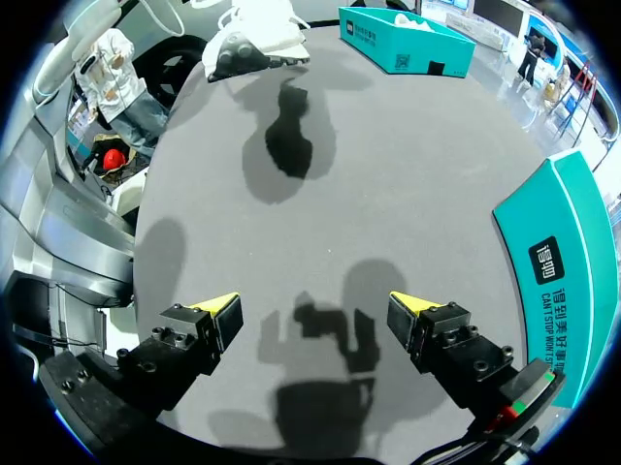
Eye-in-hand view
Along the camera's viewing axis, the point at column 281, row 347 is 204 millimeters out.
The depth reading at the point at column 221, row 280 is 244 millimeters.
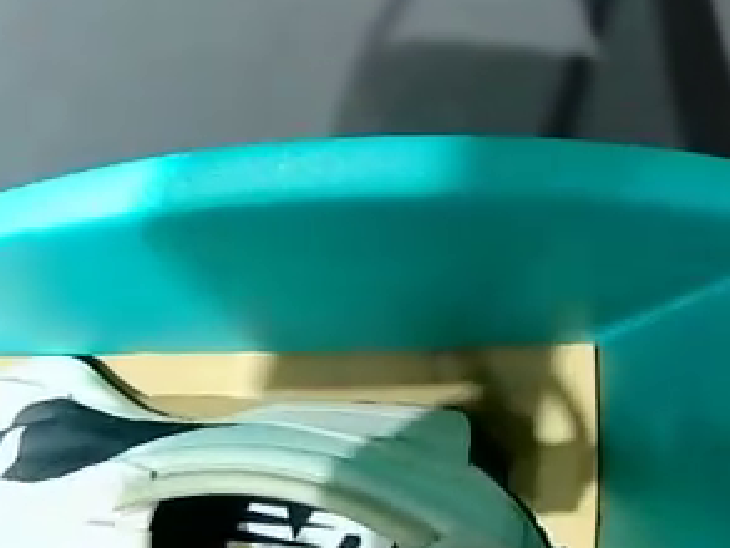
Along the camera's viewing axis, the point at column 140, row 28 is 241 millimeters out.
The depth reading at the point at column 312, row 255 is 87 millimeters.
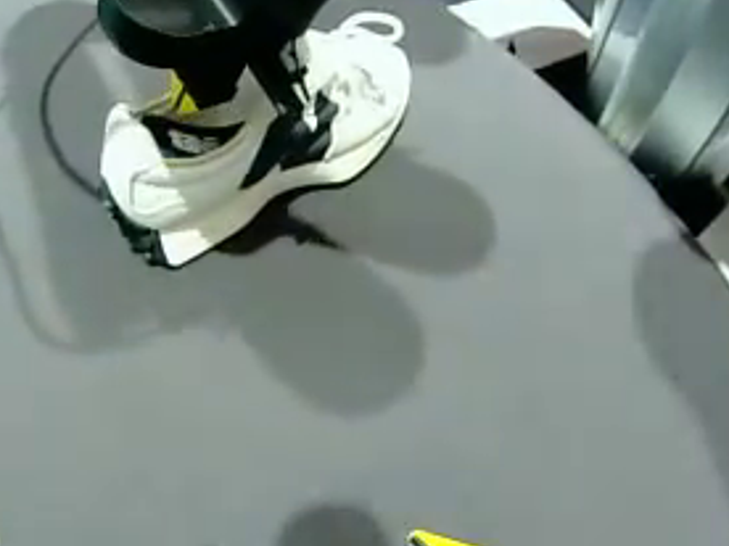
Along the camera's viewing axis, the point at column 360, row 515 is 330 millimeters out.
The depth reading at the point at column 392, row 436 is 359 millimeters.
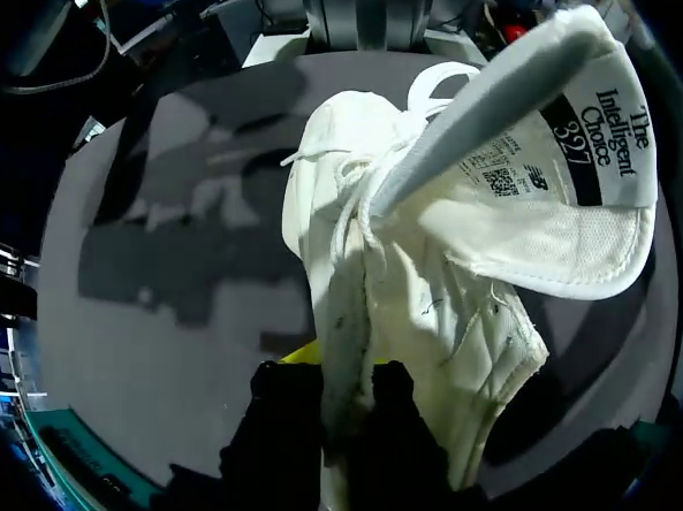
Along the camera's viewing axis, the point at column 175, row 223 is 209 millimeters out.
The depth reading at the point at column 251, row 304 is 185 millimeters.
